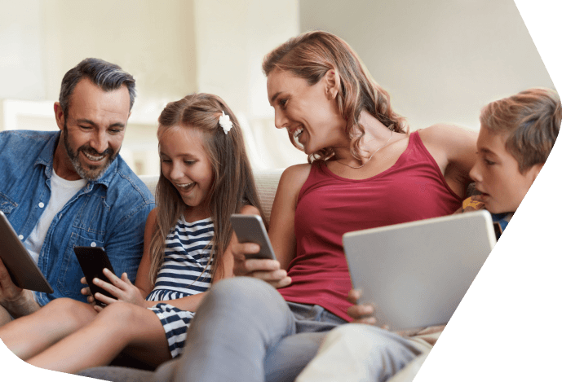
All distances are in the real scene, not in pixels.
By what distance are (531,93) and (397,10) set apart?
0.99 feet

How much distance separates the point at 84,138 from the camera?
1.75 metres

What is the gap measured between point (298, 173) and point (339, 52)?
26cm

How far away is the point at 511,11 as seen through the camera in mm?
1356

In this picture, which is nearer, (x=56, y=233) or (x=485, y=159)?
(x=485, y=159)

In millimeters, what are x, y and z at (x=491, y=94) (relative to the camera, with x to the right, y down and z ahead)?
(385, -176, 1344)

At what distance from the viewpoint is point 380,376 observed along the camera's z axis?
1334mm

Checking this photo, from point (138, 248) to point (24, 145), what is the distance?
44cm

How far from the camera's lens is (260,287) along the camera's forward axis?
1405mm

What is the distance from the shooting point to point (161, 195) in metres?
1.62

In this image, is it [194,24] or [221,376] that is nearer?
[221,376]

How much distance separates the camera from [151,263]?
1626 mm

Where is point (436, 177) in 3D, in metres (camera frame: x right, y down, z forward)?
(0.30, -0.02, 1.39)

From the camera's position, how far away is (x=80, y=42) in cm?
173

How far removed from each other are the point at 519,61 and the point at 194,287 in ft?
2.60

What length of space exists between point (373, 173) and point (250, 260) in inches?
12.2

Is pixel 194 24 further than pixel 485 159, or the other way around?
pixel 194 24

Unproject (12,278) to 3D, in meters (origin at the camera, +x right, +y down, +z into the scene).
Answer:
(-0.68, 0.22, 1.80)

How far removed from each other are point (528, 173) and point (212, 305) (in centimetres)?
63

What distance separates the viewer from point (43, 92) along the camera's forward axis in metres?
1.77

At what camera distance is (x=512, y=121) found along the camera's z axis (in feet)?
4.32
